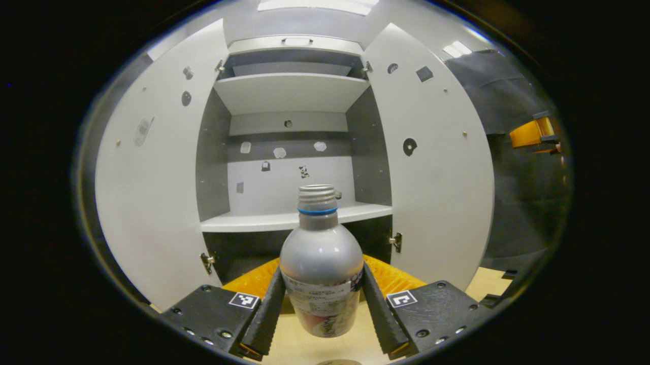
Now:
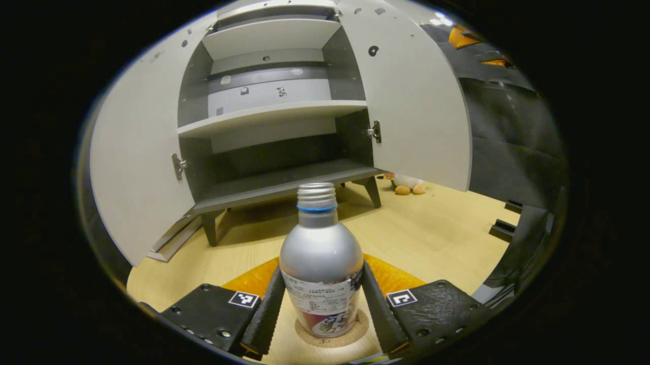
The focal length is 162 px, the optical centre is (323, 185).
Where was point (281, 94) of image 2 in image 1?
[303, 175]
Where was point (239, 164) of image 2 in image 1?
[259, 244]
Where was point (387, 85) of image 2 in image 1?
[417, 201]
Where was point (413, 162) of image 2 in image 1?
[424, 279]
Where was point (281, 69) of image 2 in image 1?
[303, 141]
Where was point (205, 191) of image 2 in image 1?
[228, 272]
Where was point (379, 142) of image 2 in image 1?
[398, 251]
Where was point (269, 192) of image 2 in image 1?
hidden
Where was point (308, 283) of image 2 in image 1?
moved
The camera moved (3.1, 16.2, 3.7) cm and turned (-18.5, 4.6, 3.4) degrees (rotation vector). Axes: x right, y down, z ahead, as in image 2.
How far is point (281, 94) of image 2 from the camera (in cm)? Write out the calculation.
Same point in image 1: (303, 175)
Lens distortion: too large to triangulate
Depth ≈ 50.0 cm
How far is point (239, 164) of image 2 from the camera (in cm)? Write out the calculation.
Same point in image 1: (259, 244)
Lens distortion: too large to triangulate
Depth ≈ 50.4 cm
